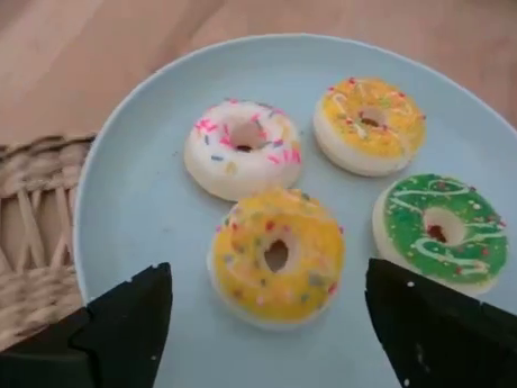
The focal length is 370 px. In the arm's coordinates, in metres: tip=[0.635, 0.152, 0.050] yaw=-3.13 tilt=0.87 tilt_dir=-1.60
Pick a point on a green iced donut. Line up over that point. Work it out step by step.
Green iced donut: at (442, 229)
Going straight down, the gripper lands at: (265, 269)
Offset right in the image ~ 0.062 m
Offset up in the image ~ 0.016 m
Image right, in the arm's axes = (cos(yaw), sin(yaw)) = (cos(-3.13), sin(-3.13)) = (-1.000, -0.012)
Image up, in the arm's axes = (-sin(yaw), cos(yaw)) = (0.012, -1.000)
Move = offset right * image right + offset up * image up = 0.062 * (-1.000, -0.012) + 0.016 * (0.012, -1.000) = (-0.062, -0.017) m
New position = tip + move = (0.635, 0.152) + (-0.062, -0.017) = (0.573, 0.135) m
Length of the move = sqrt((-0.062)**2 + (-0.017)**2) = 0.064 m
Lined up already (within 0.02 m)? 0.064 >= 0.02, so no
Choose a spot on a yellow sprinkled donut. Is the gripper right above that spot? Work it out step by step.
Yellow sprinkled donut: at (277, 253)
Going straight down, the gripper lands at: (265, 269)
Offset right in the image ~ 0.005 m
Offset up in the image ~ 0.008 m
Image right, in the arm's axes = (cos(yaw), sin(yaw)) = (cos(-3.13), sin(-3.13)) = (-1.000, -0.012)
Image up, in the arm's axes = (-sin(yaw), cos(yaw)) = (0.012, -1.000)
Move = offset right * image right + offset up * image up = 0.005 * (-1.000, -0.012) + 0.008 * (0.012, -1.000) = (-0.005, -0.008) m
New position = tip + move = (0.635, 0.152) + (-0.005, -0.008) = (0.630, 0.144) m
Length of the move = sqrt((-0.005)**2 + (-0.008)**2) = 0.009 m
Lined up (within 0.02 m)? 0.009 < 0.02, so yes
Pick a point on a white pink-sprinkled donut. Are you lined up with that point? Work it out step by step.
White pink-sprinkled donut: at (243, 146)
Going straight down, the gripper lands at: (265, 269)
Offset right in the image ~ -0.005 m
Offset up in the image ~ 0.048 m
Image right, in the arm's axes = (cos(yaw), sin(yaw)) = (cos(-3.13), sin(-3.13)) = (-1.000, -0.012)
Image up, in the arm's axes = (-sin(yaw), cos(yaw)) = (0.012, -1.000)
Move = offset right * image right + offset up * image up = -0.005 * (-1.000, -0.012) + 0.048 * (0.012, -1.000) = (0.006, -0.048) m
New position = tip + move = (0.635, 0.152) + (0.006, -0.048) = (0.641, 0.104) m
Length of the move = sqrt(0.006**2 + (-0.048)**2) = 0.048 m
Lined up (within 0.02 m)? 0.048 >= 0.02, so no
